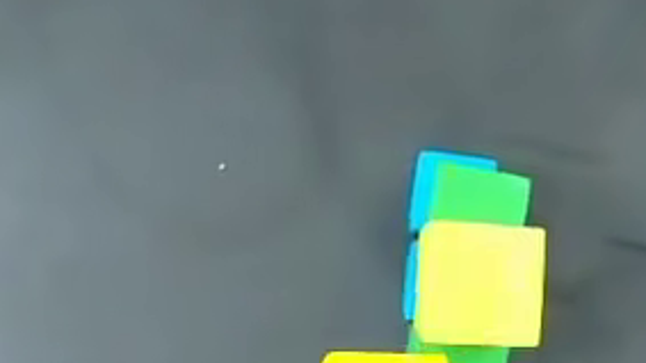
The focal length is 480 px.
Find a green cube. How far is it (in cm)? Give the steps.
Position in the image: (482, 197)
Endpoints: (434, 190), (528, 205)
Size in pixels = sqrt((528 - 434)^2 + (205 - 190)^2) = 95 px
Actual size ≈ 3.1 cm
Distance from the camera = focal length * actual size / size in pixels = 480 * 3.1 / 95 = 15.7 cm
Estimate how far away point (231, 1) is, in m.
0.21
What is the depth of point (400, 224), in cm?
20.8
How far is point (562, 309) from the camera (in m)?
0.21
